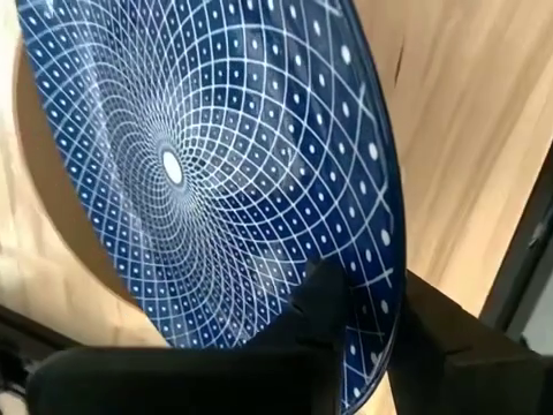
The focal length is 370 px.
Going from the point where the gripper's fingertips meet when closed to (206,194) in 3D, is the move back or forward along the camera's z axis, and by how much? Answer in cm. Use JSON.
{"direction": "forward", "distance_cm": 4.2}

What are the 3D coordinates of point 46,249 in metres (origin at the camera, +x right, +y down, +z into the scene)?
(-0.159, 0.029, 0.276)

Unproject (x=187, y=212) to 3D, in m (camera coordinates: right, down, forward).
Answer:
(-0.037, 0.002, 0.163)

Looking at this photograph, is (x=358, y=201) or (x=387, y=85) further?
(x=387, y=85)

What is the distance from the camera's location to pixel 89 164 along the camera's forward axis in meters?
0.190

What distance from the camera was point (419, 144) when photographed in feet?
0.513

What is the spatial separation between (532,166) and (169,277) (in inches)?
6.55

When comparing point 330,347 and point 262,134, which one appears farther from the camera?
point 262,134

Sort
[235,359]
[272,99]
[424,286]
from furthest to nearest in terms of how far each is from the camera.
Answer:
1. [272,99]
2. [424,286]
3. [235,359]

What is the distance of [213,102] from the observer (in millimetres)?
130

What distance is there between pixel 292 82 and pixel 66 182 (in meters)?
0.204

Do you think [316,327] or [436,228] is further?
[436,228]

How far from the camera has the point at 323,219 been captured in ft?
0.330

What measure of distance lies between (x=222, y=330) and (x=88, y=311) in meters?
0.170

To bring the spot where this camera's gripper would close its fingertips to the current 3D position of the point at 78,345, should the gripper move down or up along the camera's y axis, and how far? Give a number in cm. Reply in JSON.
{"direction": "down", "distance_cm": 8.5}

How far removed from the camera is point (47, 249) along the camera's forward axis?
275 millimetres

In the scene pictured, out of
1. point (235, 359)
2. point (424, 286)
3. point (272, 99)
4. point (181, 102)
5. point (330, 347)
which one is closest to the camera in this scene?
point (235, 359)

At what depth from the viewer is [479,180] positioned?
0.151 m

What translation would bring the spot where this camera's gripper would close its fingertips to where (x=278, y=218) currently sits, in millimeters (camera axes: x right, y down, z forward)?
(-21, -17, 12)

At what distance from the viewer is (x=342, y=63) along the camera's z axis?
0.077 m

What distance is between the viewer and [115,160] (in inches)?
7.19

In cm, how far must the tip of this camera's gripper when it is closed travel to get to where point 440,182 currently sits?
7.8

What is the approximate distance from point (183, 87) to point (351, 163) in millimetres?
81

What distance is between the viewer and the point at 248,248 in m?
0.137

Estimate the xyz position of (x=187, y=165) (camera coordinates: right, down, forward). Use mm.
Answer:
(-35, -17, 154)

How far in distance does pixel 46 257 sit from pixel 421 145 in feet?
0.862

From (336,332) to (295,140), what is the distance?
2.27 inches
